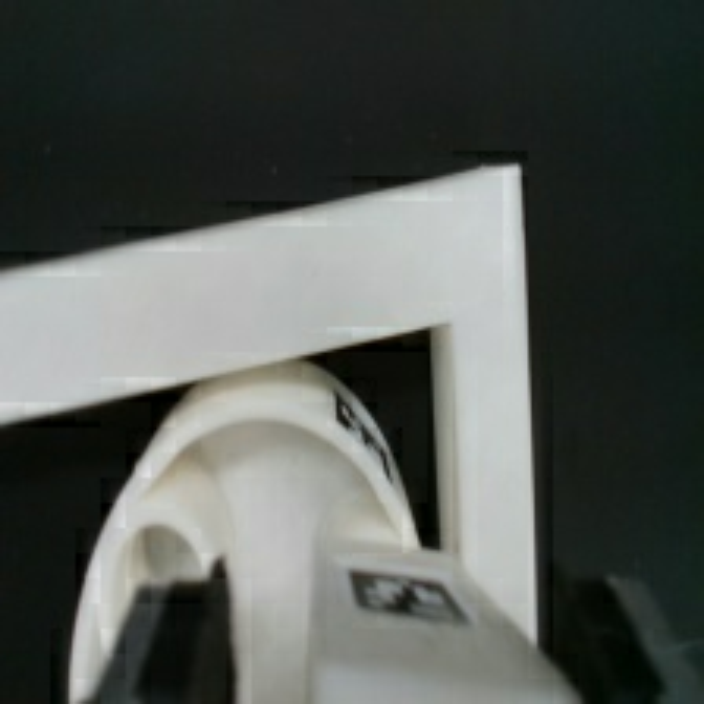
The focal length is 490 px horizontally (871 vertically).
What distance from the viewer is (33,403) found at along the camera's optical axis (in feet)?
0.403

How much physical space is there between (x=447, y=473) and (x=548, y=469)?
4.4cm

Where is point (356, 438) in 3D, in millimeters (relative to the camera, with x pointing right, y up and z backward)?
(0, -14, -133)

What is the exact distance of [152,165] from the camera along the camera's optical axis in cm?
14.7

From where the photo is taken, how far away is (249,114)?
14.8cm

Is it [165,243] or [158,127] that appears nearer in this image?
[165,243]

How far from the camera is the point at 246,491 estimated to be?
15.0cm

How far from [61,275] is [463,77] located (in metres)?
0.114

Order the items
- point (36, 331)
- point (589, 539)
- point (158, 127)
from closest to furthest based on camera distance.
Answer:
point (36, 331)
point (158, 127)
point (589, 539)

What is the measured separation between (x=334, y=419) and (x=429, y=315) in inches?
1.13

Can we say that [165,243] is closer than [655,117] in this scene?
Yes

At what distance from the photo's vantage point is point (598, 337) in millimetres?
162

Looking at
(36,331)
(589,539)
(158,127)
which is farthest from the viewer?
(589,539)

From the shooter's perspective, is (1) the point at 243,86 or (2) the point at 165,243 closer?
(2) the point at 165,243

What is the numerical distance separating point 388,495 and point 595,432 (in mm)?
77

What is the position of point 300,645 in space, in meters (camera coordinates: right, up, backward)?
(-0.018, -0.053, -0.157)

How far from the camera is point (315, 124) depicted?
14.9 cm

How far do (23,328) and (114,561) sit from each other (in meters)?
0.039

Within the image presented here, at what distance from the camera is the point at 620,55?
15.3 centimetres

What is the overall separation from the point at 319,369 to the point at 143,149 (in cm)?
6.3

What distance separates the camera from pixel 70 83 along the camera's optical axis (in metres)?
0.143

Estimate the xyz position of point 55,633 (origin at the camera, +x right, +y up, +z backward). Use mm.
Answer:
(-97, -52, -159)

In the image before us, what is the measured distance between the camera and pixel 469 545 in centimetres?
13.4
